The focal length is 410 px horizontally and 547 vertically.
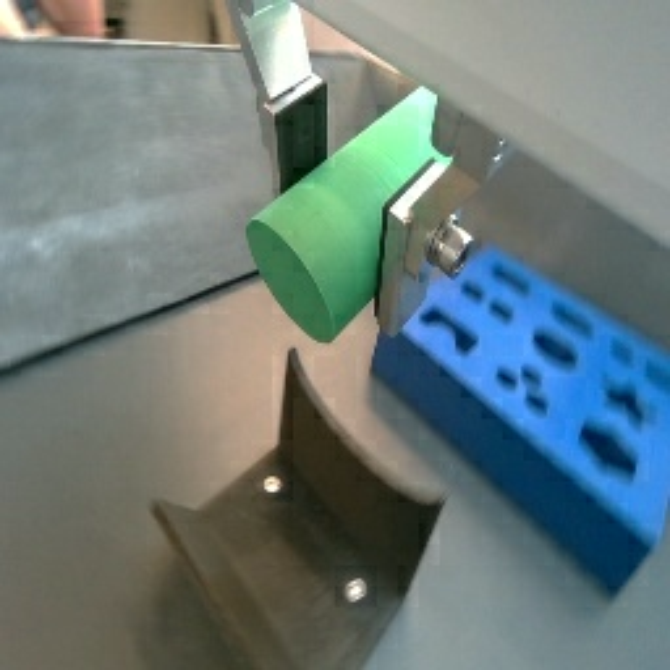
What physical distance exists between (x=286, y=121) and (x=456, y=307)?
308 mm

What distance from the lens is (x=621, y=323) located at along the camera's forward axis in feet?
1.654

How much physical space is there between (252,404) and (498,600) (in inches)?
8.31

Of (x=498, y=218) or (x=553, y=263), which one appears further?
(x=498, y=218)

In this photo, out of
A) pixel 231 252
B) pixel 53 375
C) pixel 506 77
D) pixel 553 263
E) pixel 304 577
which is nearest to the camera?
pixel 506 77

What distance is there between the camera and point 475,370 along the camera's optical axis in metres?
0.343

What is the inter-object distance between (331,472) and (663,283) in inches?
18.05

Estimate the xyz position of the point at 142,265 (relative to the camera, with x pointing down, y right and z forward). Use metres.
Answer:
(-0.049, -0.175, 0.386)

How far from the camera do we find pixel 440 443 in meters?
0.354

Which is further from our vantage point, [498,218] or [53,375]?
[498,218]

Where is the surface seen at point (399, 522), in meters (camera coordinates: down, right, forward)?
(0.083, 0.042, 0.240)

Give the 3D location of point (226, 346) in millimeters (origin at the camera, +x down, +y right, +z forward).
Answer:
(8, -94, 382)

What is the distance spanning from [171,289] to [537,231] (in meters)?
0.471

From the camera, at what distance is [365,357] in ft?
1.350

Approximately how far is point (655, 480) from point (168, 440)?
35.9 centimetres

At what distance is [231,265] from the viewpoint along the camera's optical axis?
446mm

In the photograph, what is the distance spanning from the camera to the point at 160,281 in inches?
15.51

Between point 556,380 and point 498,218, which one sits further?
point 498,218

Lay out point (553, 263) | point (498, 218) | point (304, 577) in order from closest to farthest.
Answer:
point (304, 577) → point (553, 263) → point (498, 218)

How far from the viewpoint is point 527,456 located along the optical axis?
0.306 m

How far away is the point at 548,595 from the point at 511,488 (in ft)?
0.201

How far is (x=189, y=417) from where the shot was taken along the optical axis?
321 mm

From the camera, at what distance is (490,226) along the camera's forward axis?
588 millimetres
